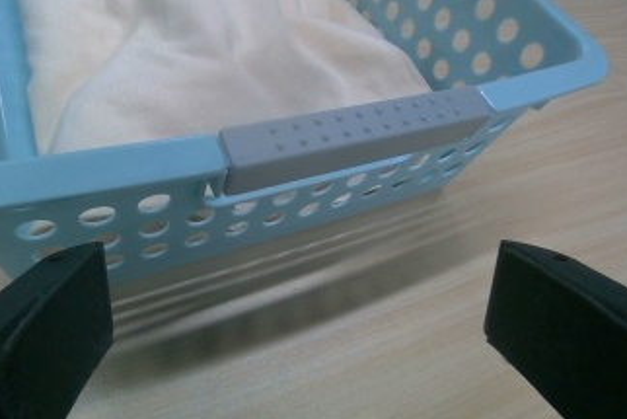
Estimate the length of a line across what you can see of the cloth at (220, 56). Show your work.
Real size ≈ 16.3 cm
Edges: (31, 76), (384, 40)
Size in the image = √((384 - 31)² + (76 - 40)²) = 355 px
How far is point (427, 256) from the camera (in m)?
0.19
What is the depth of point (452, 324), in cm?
17.8
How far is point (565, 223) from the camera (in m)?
0.22
